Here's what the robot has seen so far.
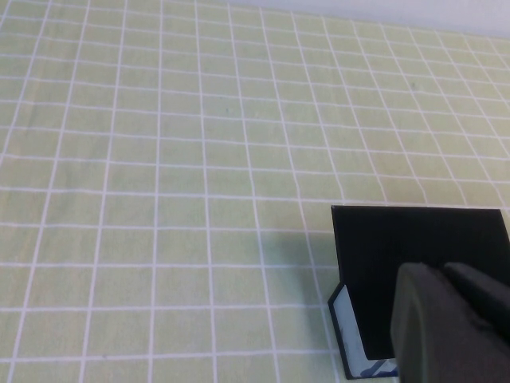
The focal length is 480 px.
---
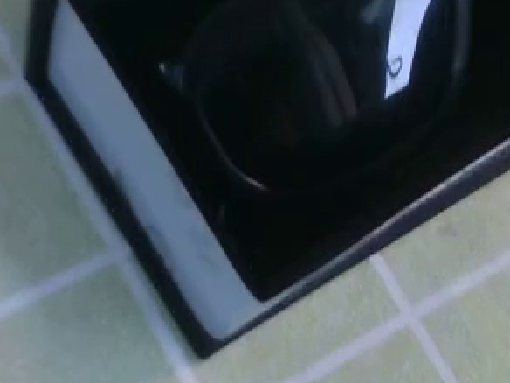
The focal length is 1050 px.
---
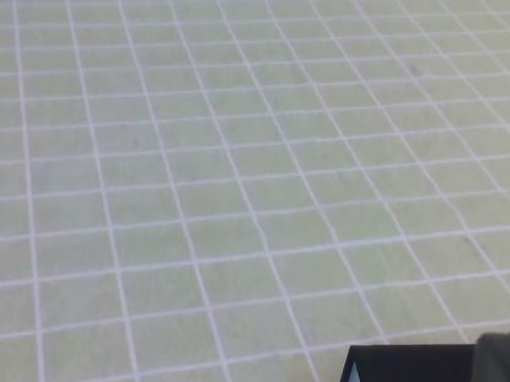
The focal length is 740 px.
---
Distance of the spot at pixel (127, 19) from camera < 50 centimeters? No.
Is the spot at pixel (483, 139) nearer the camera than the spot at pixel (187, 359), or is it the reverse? The spot at pixel (187, 359).
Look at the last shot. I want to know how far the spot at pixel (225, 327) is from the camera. ~42 centimeters.
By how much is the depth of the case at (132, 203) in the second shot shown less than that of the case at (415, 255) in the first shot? 20 centimeters.
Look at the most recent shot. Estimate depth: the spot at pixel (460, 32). ~75 centimeters.
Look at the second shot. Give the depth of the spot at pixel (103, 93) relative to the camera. ~18 centimeters.
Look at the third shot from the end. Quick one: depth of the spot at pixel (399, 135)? ~59 centimeters.
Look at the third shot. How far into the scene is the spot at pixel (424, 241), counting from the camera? ~50 centimeters.
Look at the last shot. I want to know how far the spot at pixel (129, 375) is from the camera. ~39 centimeters.
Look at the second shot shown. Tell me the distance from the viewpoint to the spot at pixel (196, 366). ~19 centimeters.
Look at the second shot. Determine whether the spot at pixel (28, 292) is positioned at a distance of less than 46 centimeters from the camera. Yes.
